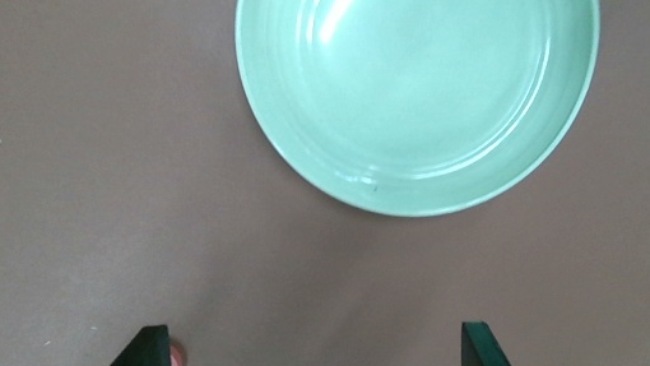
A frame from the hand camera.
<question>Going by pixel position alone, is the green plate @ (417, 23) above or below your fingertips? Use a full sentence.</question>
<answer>The green plate @ (417, 23) appears above the fingertips in the shot.</answer>
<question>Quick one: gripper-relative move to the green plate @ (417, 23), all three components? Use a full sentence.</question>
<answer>In the tool frame, the green plate is offset from the fingertips by 5.2 centimeters to the right, 11.9 centimeters up and 13.6 centimeters forward.</answer>
